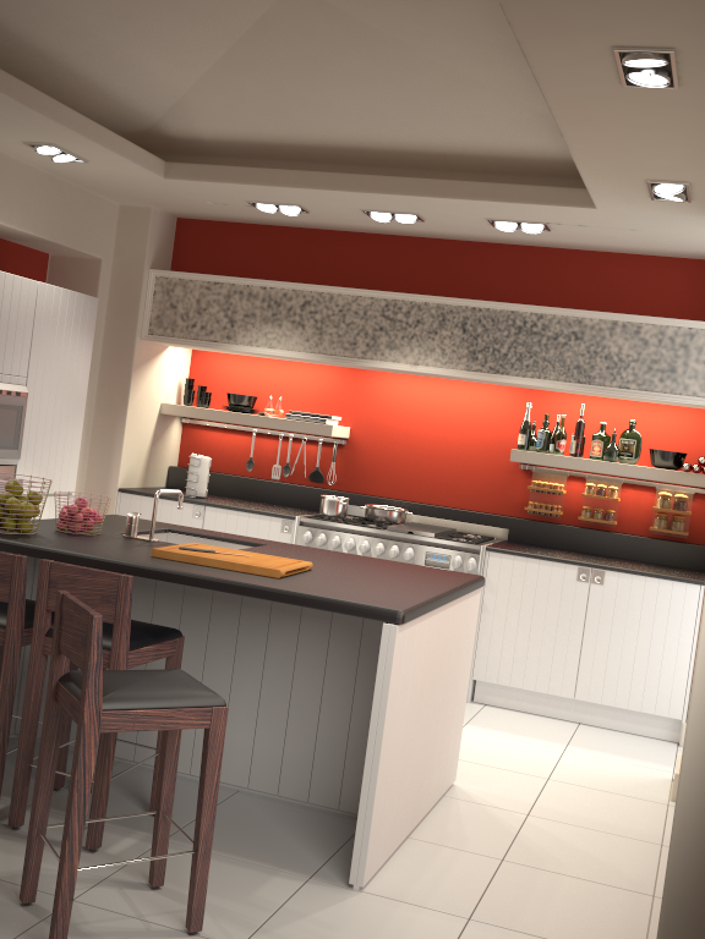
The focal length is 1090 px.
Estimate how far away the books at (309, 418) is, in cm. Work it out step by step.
Opposite edges: (286, 413), (339, 421)
Physical span: about 39.2 cm
Span in pixels = sqrt((339 - 286)^2 + (421 - 413)^2) = 54 px
Distance = focal length * physical span / span in pixels = 1090 * 39.2 / 54 = 791.3 cm
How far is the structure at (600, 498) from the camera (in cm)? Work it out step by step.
Opposite edges: (604, 477), (597, 525)
Physical span: about 33.6 cm
Span in pixels = sqrt((604 - 597)^2 + (525 - 477)^2) = 49 px
Distance = focal length * physical span / span in pixels = 1090 * 33.6 / 49 = 747.4 cm
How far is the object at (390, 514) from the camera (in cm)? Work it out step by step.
Opposite edges: (364, 513), (411, 515)
Physical span: about 33.1 cm
Span in pixels = sqrt((411 - 364)^2 + (515 - 513)^2) = 47 px
Distance = focal length * physical span / span in pixels = 1090 * 33.1 / 47 = 767.6 cm
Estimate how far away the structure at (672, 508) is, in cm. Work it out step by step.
Opposite edges: (676, 486), (668, 536)
Physical span: about 33.6 cm
Span in pixels = sqrt((676 - 668)^2 + (536 - 486)^2) = 51 px
Distance = focal length * physical span / span in pixels = 1090 * 33.6 / 51 = 718.1 cm
